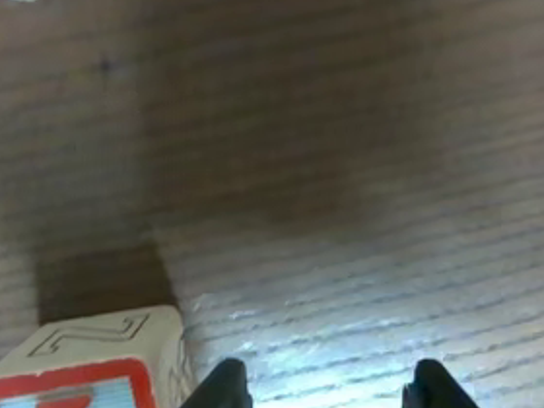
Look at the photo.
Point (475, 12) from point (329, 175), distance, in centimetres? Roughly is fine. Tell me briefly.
Measured in 3D, the distance from point (475, 12) to point (329, 175) is 5 cm.
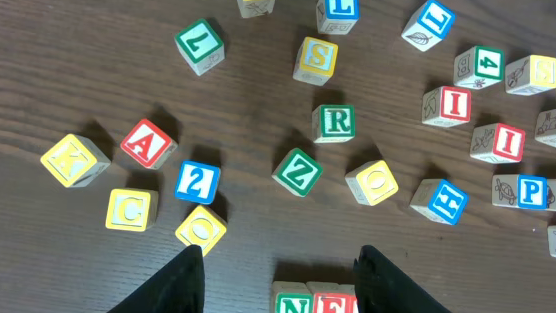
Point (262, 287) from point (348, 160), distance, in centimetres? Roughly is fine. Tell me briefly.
Measured in 3D, the distance from point (262, 287) to point (348, 160) is 14 cm.
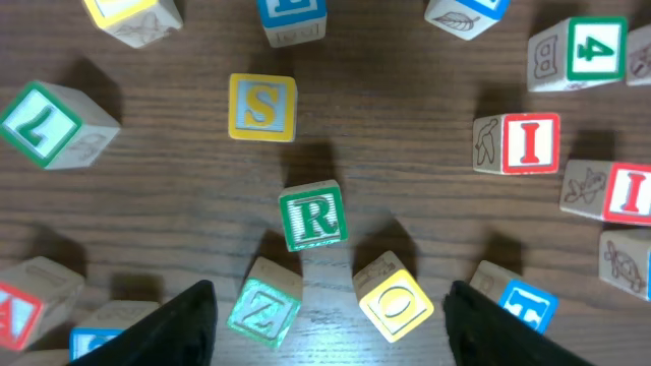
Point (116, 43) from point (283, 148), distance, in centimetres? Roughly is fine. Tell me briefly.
Measured in 3D, the distance from point (116, 43) to point (283, 148) is 10 cm.
